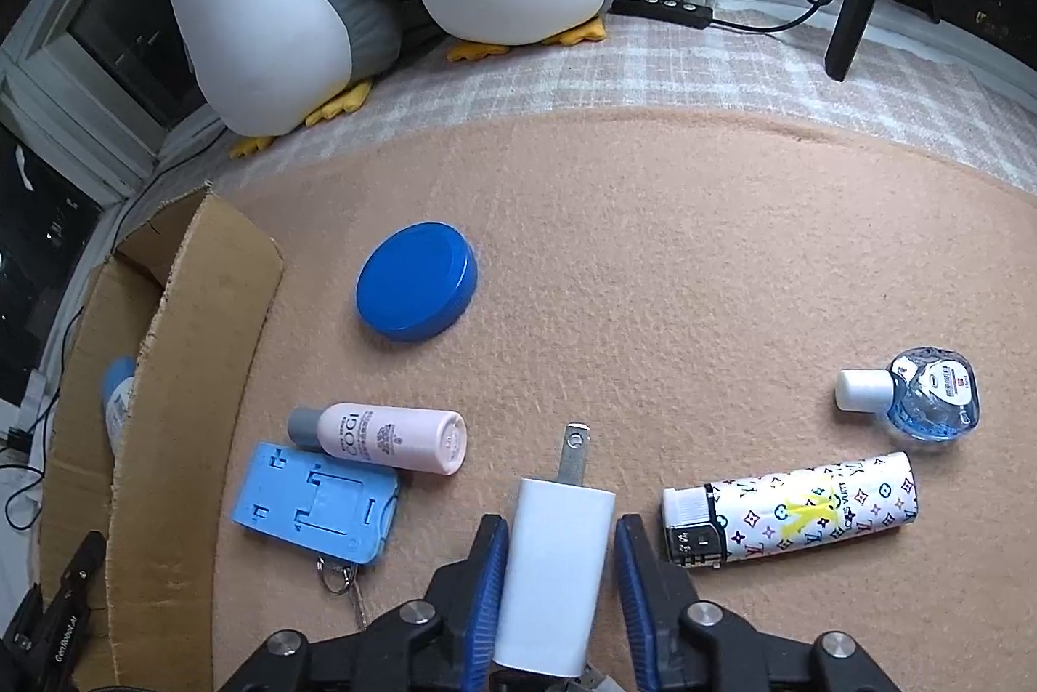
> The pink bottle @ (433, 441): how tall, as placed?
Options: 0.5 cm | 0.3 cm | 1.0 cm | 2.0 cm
2.0 cm
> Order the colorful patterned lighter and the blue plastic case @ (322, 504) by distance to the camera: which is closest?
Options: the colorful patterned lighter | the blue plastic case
the colorful patterned lighter
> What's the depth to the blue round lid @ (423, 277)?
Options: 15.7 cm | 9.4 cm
15.7 cm
